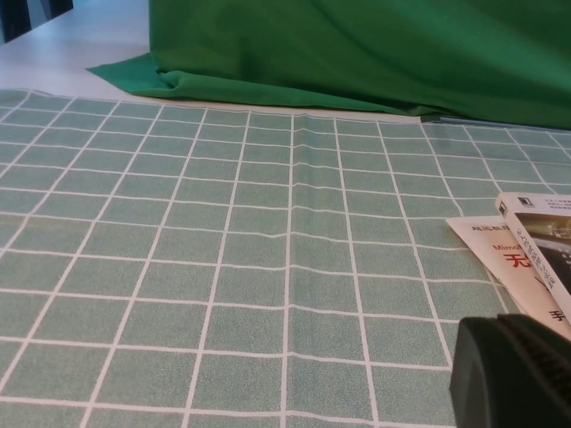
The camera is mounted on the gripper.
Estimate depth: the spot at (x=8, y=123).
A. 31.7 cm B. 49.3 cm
B. 49.3 cm
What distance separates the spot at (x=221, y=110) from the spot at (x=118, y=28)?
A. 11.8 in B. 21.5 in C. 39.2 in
A. 11.8 in
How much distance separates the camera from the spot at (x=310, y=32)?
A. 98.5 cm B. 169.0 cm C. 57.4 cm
C. 57.4 cm
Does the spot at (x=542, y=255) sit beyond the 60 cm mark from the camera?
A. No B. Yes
A. No
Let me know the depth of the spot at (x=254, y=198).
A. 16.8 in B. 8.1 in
A. 16.8 in
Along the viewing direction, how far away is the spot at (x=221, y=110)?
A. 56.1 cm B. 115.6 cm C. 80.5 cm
A. 56.1 cm
